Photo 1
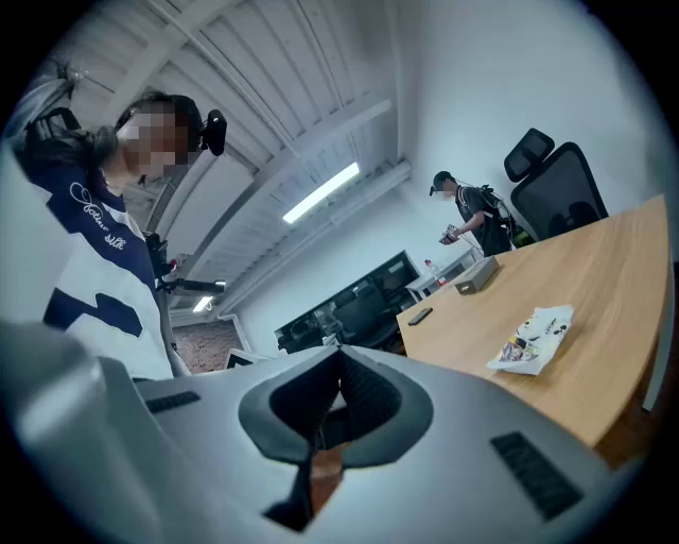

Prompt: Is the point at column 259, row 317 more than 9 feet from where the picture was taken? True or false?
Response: True.

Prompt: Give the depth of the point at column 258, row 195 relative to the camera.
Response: Approx. 5.9 feet.

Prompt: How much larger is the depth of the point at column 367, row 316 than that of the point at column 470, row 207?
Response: Approx. 3.6 feet.

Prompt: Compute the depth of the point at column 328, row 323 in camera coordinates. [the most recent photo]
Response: Approx. 11.3 feet.

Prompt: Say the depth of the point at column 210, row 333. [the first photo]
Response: Approx. 10.8 feet.

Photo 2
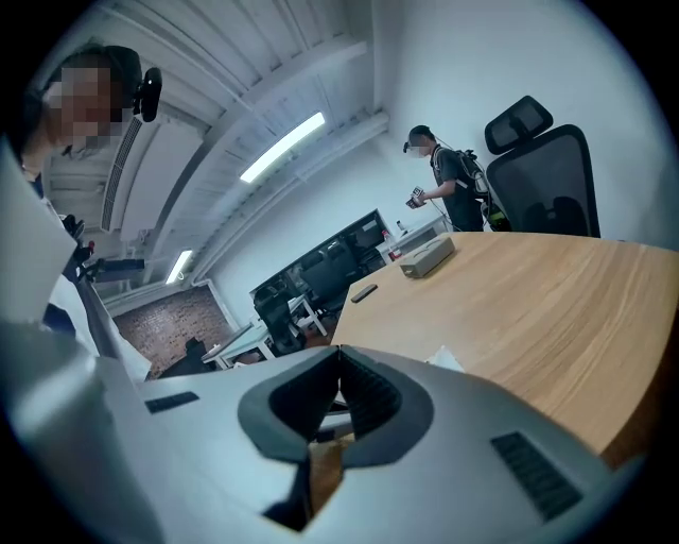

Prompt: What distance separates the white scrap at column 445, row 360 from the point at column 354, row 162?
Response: Approx. 10.5 feet.

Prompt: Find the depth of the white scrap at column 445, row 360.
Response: Approx. 0.7 feet.

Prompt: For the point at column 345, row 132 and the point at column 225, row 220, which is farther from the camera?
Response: The point at column 225, row 220.

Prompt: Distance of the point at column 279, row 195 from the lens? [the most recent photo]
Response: Approx. 8.4 feet.

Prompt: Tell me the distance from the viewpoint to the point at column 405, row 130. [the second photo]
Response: Approx. 5.6 feet.

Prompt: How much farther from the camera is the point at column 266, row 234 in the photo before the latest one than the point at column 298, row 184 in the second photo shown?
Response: 1.5 feet.

